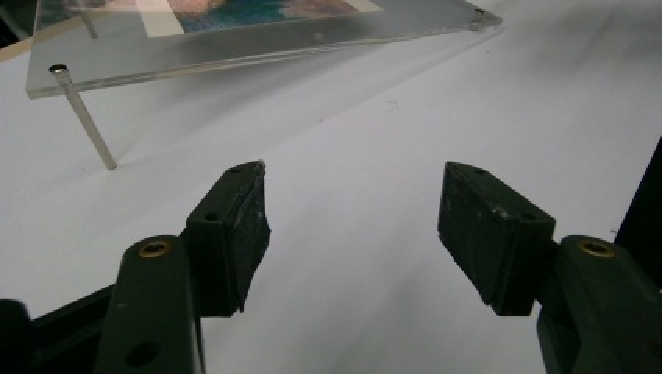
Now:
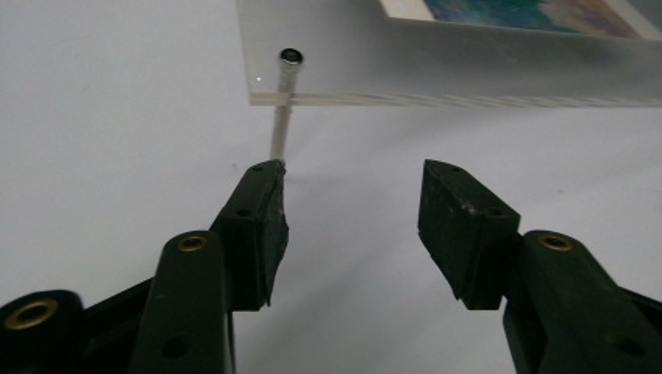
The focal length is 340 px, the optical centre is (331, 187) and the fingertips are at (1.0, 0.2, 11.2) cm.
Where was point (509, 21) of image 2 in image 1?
[248, 22]
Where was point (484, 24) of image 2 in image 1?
[225, 27]
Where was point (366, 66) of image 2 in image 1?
[136, 66]
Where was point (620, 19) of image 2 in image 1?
[347, 4]
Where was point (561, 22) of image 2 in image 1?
[293, 15]
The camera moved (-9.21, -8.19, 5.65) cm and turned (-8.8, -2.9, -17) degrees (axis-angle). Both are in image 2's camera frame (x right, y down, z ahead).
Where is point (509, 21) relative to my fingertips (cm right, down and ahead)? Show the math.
In image 1: (248, 22)
Lens distortion: small
Corrected for the turn = (248, 22) rotated by (8.8, 2.9, 17) degrees = (323, -63)
Disparity in x = 323 - 509 = -186 px
Pixels from centre = 323 - 331 = -8 px
Depth = (focal length * move right - pixels from centre * move ahead) / disparity = (340 * (-9.21) - (-8) * 5.65) / (-186) = (-3131.4 - (-45.2)) / (-186) = -3086.2 / (-186) = 16.6 cm
Right of the camera = (x - centre x) * depth / focal length = (509 - 331) * 16.6 / 340 = 8.7 cm
Down from the camera = (y - centre y) * depth / focal length = (21 - 187) * 16.6 / 340 = -8.1 cm
Offset = (right, down, depth) - fingertips = (8.7, -8.1, 16.6) - (1.0, 0.2, 11.2) = (7.7, -8.3, 5.4) cm
Between the fingers? no
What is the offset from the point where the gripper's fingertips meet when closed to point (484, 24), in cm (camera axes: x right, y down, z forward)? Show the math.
In image 1: (225, 27)
Lens distortion: small
Corrected for the turn = (225, 27) rotated by (8.8, 2.9, 17) degrees = (298, -64)
Disparity in x = 298 - 484 = -186 px
Pixels from centre = 298 - 331 = -33 px
Depth = (focal length * move right - pixels from centre * move ahead) / disparity = (340 * (-9.21) - (-33) * 5.65) / (-186) = (-3131.4 - (-186.45)) / (-186) = -2944.95 / (-186) = 15.8 cm
Right of the camera ≈ 7.2 cm
Down from the camera ≈ -7.7 cm
Offset = (right, down, depth) - fingertips = (7.2, -7.7, 15.8) - (1.0, 0.2, 11.2) = (6.2, -7.9, 4.6) cm
Between the fingers? no
